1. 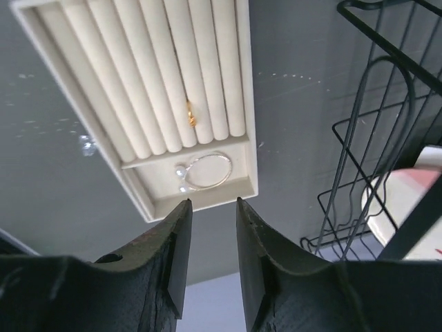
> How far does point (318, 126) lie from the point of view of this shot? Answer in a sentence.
Along the camera's viewing axis, point (318, 126) is 0.299 metres out.
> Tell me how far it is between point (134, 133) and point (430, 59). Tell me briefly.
Straight-line distance, point (134, 133) to point (430, 59): 0.288 metres.
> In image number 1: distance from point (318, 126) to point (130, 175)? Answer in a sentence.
In the real scene, point (318, 126) and point (130, 175) are separated by 0.207 metres, point to point.
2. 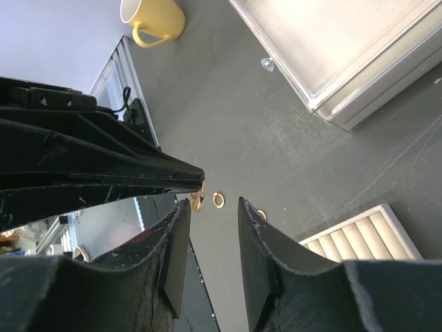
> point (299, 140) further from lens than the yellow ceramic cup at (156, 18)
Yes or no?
no
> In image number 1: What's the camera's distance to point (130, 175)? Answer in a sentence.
The camera's distance to point (130, 175) comes out to 0.266 metres.
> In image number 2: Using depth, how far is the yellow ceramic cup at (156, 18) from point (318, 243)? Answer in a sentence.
From the yellow ceramic cup at (156, 18) to point (318, 243) it is 0.462 metres.
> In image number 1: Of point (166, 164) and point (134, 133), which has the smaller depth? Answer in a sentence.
Between point (166, 164) and point (134, 133), the one that comes first in depth is point (134, 133).
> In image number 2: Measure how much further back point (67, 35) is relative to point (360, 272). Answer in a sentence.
The extra depth of point (67, 35) over point (360, 272) is 0.623 metres.
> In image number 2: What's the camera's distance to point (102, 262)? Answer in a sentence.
Seen from the camera, point (102, 262) lies at a depth of 0.066 metres.
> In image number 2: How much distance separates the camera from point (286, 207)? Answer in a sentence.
The distance from the camera to point (286, 207) is 0.356 metres.
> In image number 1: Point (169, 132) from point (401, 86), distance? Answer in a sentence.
The vector from point (169, 132) to point (401, 86) has a length of 0.240 metres.
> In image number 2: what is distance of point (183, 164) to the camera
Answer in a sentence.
Point (183, 164) is at a depth of 0.160 metres.
